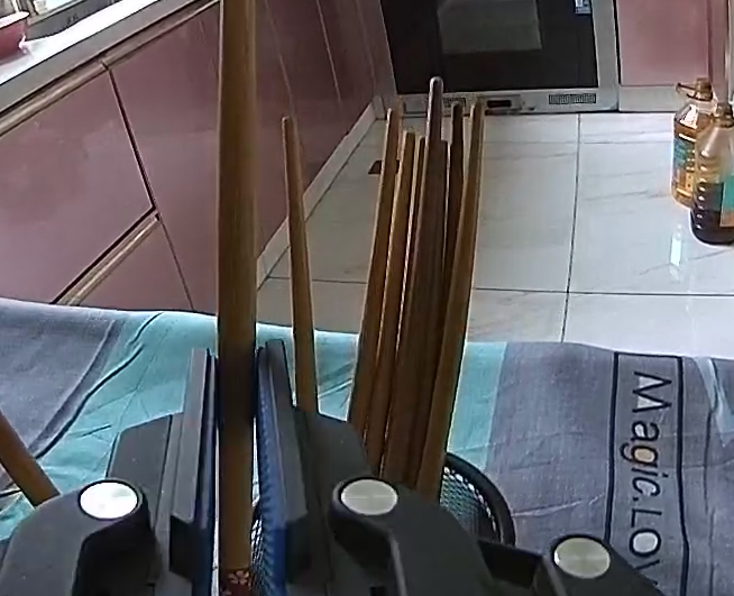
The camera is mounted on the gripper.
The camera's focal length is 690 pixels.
the surface at (297, 6) range from camera (meters): 1.84
floor visible: 1
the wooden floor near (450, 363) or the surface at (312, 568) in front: not visible
